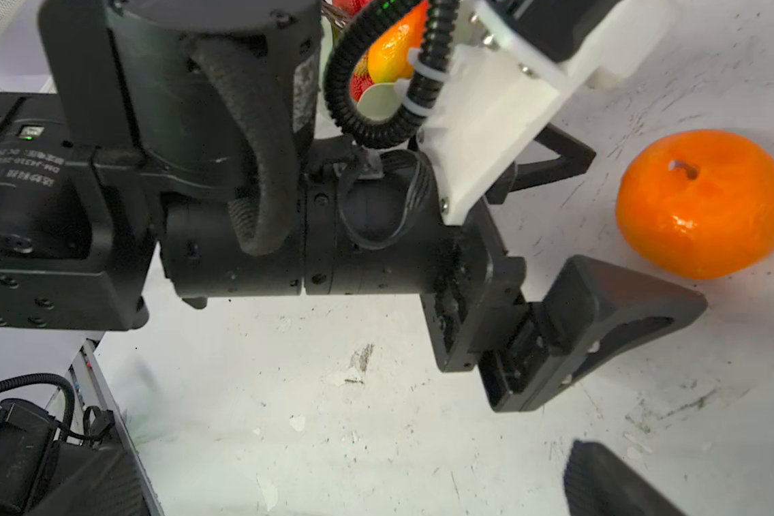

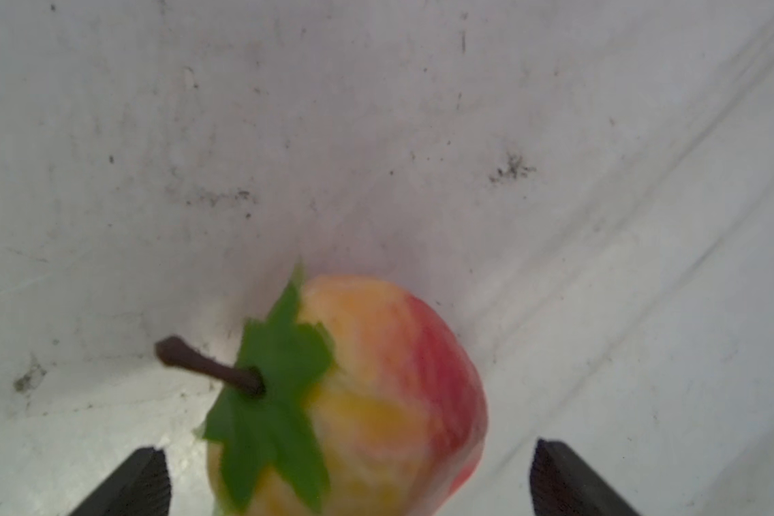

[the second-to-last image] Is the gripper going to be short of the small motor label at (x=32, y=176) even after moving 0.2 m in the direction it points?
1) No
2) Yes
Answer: 1)
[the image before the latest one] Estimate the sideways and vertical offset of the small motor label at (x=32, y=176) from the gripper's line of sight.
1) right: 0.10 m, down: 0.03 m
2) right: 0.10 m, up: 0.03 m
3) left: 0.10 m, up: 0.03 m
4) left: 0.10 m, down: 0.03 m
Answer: 3)
